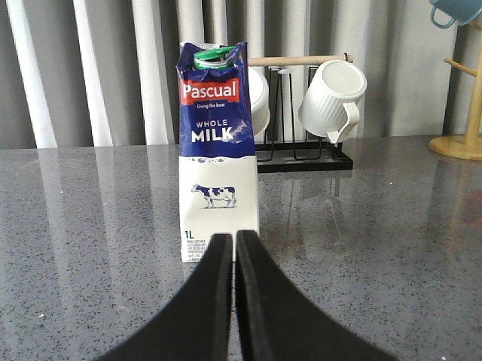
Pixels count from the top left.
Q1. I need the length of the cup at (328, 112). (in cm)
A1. 11.7

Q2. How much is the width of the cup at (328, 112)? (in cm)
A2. 8.3

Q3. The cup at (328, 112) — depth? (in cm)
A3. 54.8

